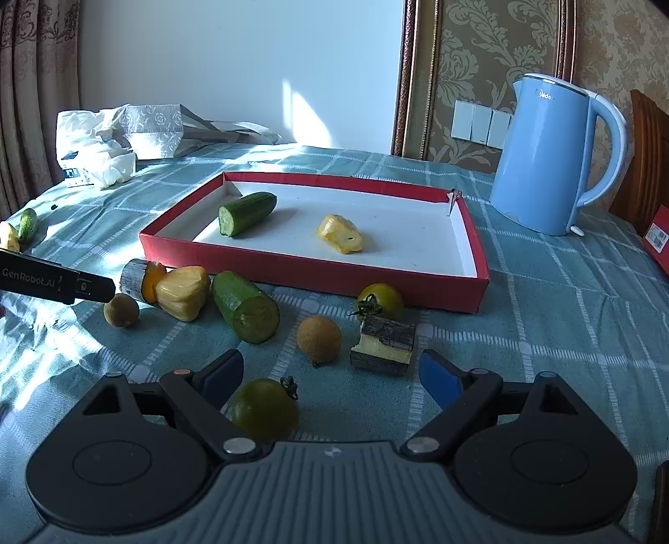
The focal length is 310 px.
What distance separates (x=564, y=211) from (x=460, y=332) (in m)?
0.32

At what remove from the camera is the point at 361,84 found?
0.67 m

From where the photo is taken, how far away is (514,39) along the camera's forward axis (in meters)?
0.45

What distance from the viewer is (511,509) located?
1.36 inches

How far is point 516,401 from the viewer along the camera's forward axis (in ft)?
0.26

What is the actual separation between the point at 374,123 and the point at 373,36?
0.23m

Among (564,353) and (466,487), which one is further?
(564,353)

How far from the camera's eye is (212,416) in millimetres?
66

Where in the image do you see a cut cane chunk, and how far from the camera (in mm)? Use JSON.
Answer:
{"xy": [382, 345], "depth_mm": 182}

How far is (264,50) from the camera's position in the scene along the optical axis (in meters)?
0.67

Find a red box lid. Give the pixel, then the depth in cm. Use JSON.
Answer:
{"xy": [318, 276], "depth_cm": 24.2}

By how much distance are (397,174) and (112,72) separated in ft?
3.71

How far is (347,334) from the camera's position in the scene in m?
0.22

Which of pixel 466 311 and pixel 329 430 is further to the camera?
pixel 466 311

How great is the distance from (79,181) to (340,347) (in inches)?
26.51

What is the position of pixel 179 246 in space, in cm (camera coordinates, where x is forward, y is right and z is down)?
(25.2, -13.5, -2.8)

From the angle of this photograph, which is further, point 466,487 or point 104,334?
point 104,334

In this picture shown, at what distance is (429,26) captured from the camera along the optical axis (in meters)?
0.48

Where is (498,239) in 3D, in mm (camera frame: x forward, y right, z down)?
(356, 211, -50)

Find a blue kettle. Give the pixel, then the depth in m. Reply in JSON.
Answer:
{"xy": [551, 155], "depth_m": 0.337}
